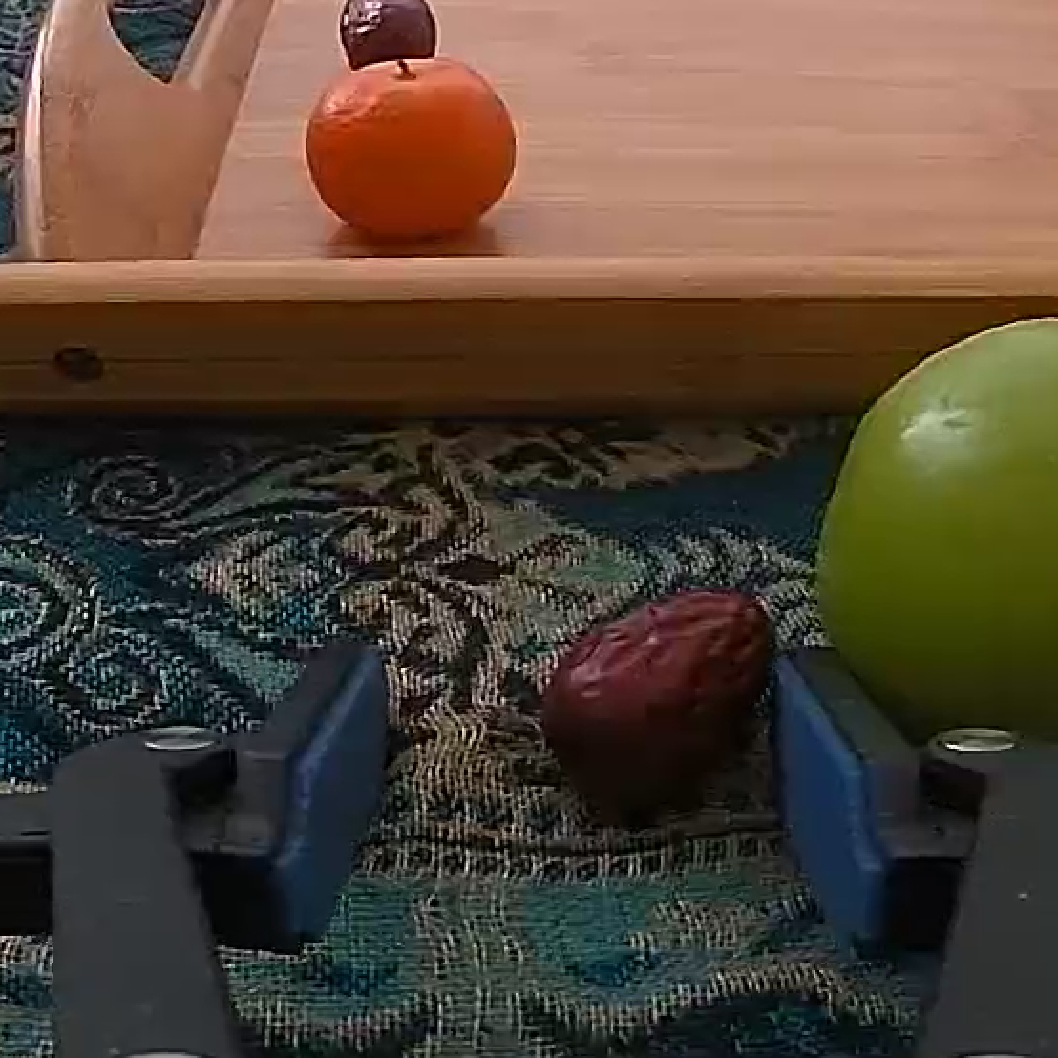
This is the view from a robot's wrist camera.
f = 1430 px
To be horizontally centred in the photo, the wooden tray at (787, 352) would need to move left.
For the small wrinkly dark red date versus the wooden tray at (787, 352) in the camera frame, the vertical direction is down.
